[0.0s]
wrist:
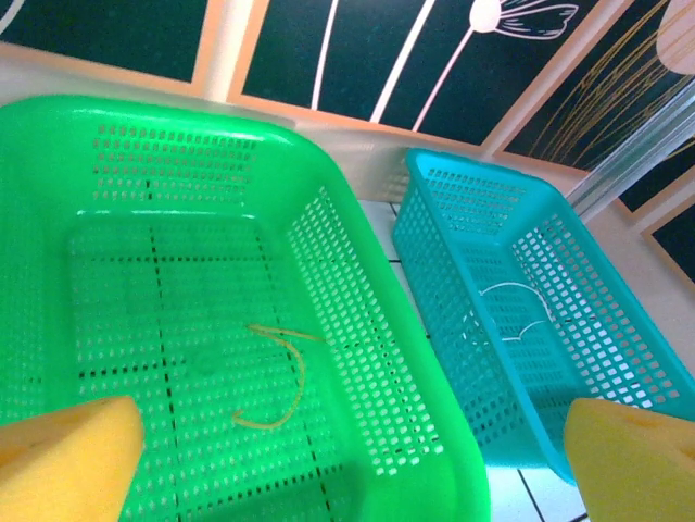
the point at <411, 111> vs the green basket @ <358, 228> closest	green basket @ <358, 228>
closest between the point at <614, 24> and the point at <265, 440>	point at <265, 440>
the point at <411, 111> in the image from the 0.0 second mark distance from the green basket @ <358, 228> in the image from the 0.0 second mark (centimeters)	17.6
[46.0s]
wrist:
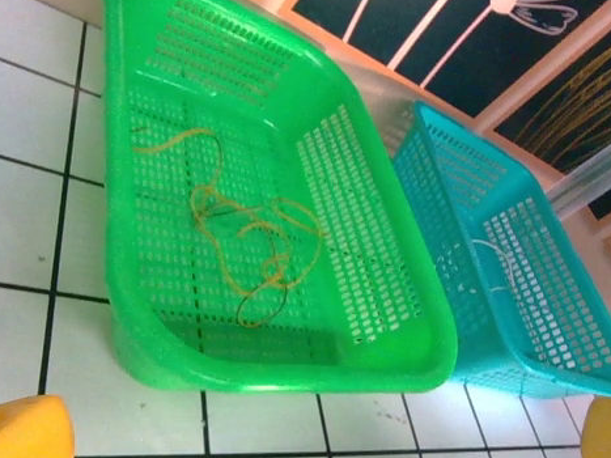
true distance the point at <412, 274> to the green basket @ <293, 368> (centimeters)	17.7
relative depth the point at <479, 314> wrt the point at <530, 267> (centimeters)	-23.1
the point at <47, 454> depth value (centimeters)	8.8
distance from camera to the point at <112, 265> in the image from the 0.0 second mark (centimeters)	34.6
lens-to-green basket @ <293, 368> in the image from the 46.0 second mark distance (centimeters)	27.9
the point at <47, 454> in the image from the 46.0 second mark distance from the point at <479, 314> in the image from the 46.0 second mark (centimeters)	41.7
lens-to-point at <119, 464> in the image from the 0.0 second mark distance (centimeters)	8.7
